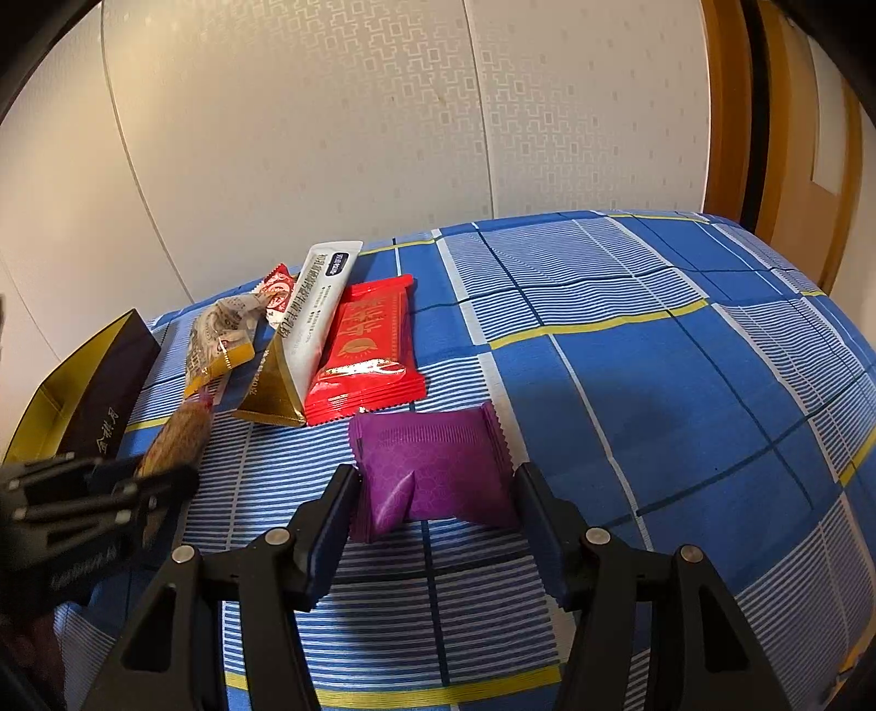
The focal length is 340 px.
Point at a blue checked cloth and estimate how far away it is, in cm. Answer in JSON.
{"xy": [685, 388], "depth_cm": 13.6}
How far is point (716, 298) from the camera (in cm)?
17.9
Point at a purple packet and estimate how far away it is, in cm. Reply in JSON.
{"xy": [424, 465], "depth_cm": 10.9}
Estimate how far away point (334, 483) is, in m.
0.101
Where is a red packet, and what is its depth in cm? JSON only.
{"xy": [369, 371], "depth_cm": 16.1}
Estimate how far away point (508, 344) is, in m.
0.178
